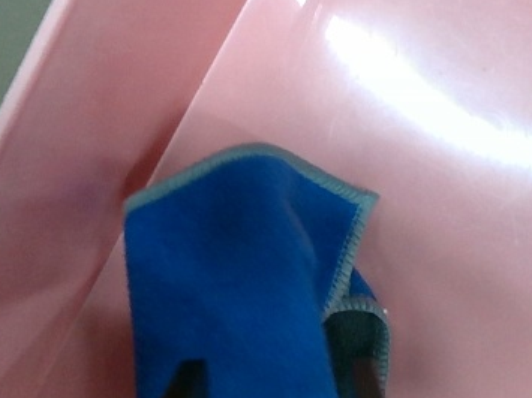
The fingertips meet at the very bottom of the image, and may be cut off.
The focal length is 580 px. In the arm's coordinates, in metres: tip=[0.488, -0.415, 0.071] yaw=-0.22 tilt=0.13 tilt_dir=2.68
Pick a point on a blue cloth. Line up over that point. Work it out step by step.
Blue cloth: pixel (242, 244)
Going straight down, the gripper lands at: (294, 346)
Error right in the picture ≈ -0.018 m
Error up in the picture ≈ 0.033 m
Picture right, in the arm's axes = (cos(yaw), sin(yaw)) = (cos(-0.22), sin(-0.22)) = (0.976, -0.218)
Picture up, in the arm's axes = (-sin(yaw), cos(yaw)) = (0.218, 0.976)
Move = error right × picture right + error up × picture up = -0.018 × (0.976, -0.218) + 0.033 × (0.218, 0.976) = (-0.010, 0.036) m
New position = tip + move = (0.488, -0.415) + (-0.010, 0.036) = (0.478, -0.379) m
Distance to move = √((-0.010)² + 0.036²) = 0.037 m
Lined up before the move (within 0.02 m)? 0.037 ≥ 0.02, so no
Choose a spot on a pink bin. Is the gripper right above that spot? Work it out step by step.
Pink bin: pixel (514, 23)
Going straight down, the gripper lands at: (294, 346)
Error right in the picture ≈ 0.079 m
Error up in the picture ≈ 0.112 m
Picture right, in the arm's axes = (cos(yaw), sin(yaw)) = (cos(-0.22), sin(-0.22)) = (0.976, -0.218)
Picture up, in the arm's axes = (-sin(yaw), cos(yaw)) = (0.218, 0.976)
Move = error right × picture right + error up × picture up = 0.079 × (0.976, -0.218) + 0.112 × (0.218, 0.976) = (0.102, 0.092) m
New position = tip + move = (0.488, -0.415) + (0.102, 0.092) = (0.590, -0.323) m
Distance to move = √(0.102² + 0.092²) = 0.137 m
Lined up (within 0.02 m)? 0.137 ≥ 0.02, so no
